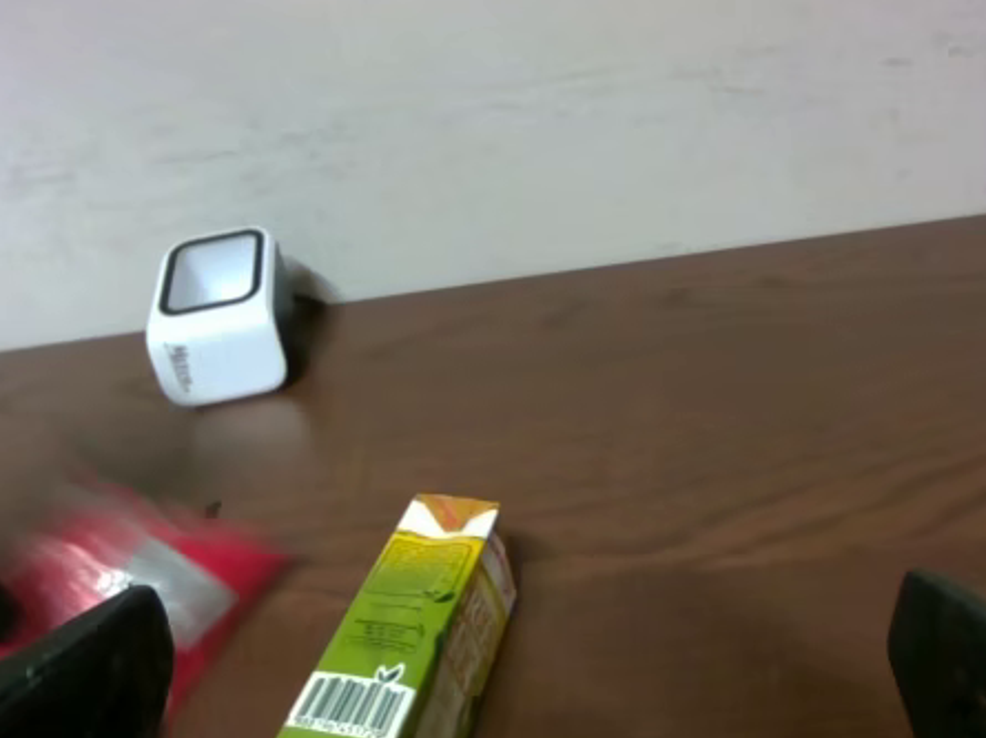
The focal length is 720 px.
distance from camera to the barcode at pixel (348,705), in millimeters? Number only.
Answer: 218
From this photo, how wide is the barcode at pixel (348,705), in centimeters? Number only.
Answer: 1.8
